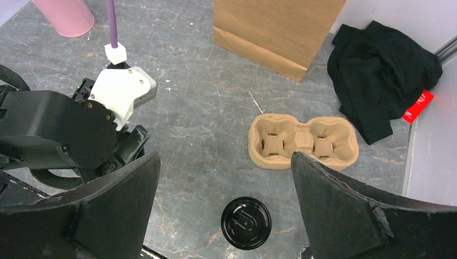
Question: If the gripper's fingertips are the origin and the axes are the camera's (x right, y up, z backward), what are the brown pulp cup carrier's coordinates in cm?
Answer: (21.1, 0.0, -35.9)

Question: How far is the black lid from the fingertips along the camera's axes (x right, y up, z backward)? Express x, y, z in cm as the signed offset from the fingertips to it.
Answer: (3.6, -14.4, -27.4)

